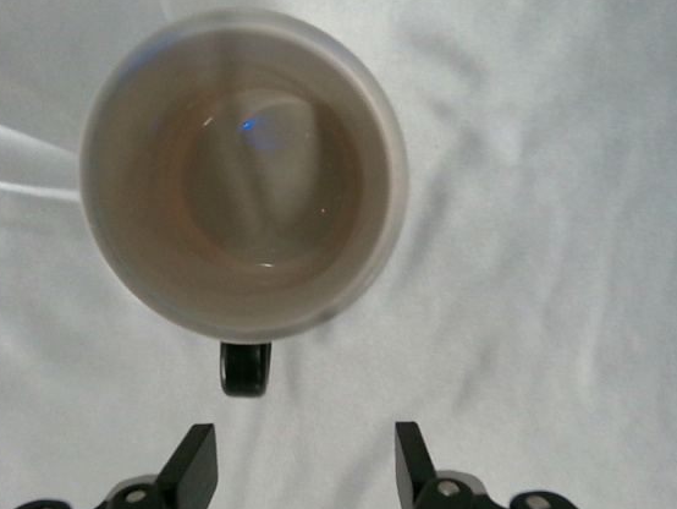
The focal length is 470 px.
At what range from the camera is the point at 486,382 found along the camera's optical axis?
24.2 cm

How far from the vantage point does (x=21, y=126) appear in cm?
20.7

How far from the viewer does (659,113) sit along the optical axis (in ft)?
0.76

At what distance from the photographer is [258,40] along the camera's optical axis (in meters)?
0.17

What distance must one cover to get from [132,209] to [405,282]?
126mm

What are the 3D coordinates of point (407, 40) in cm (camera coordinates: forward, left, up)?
(21.5, -3.1, 9.6)

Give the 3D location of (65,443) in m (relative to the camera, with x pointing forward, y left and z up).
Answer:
(0.228, 0.135, -0.093)

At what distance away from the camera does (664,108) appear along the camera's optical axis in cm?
23.0

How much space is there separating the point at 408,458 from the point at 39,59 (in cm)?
21.7

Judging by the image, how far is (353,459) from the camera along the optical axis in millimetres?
242

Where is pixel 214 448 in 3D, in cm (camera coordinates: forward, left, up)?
(15.3, 4.1, -6.4)

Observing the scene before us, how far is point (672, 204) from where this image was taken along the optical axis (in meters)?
0.24

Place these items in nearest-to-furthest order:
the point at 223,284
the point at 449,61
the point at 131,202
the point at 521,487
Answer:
the point at 131,202 → the point at 223,284 → the point at 449,61 → the point at 521,487

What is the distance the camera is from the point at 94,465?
23.0cm

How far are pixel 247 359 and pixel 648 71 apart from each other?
0.753 feet

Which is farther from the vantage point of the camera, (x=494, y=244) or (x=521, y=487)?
(x=521, y=487)

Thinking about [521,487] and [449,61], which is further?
[521,487]

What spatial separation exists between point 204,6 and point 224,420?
0.19 meters

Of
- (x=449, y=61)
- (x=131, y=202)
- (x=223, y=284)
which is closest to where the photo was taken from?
(x=131, y=202)

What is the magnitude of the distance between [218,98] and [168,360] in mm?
124

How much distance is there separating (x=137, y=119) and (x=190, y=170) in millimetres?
37

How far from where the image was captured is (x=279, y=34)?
0.17m

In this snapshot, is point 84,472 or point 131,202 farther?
point 84,472
